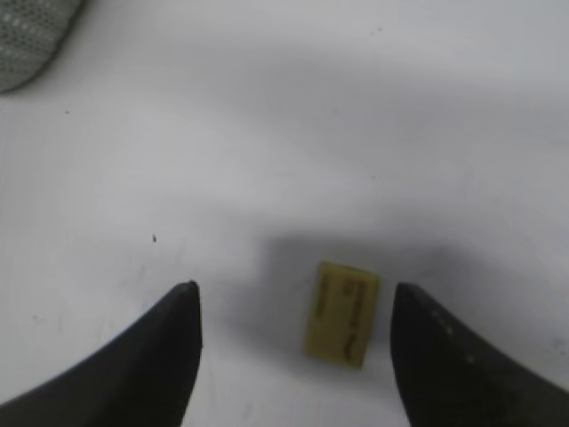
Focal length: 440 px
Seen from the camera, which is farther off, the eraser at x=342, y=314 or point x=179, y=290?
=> eraser at x=342, y=314
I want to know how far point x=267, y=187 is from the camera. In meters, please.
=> 0.168
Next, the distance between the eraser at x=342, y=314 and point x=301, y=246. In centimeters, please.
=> 2.9
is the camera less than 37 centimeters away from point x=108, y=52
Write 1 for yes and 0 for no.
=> 1
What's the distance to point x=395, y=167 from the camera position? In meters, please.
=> 0.162
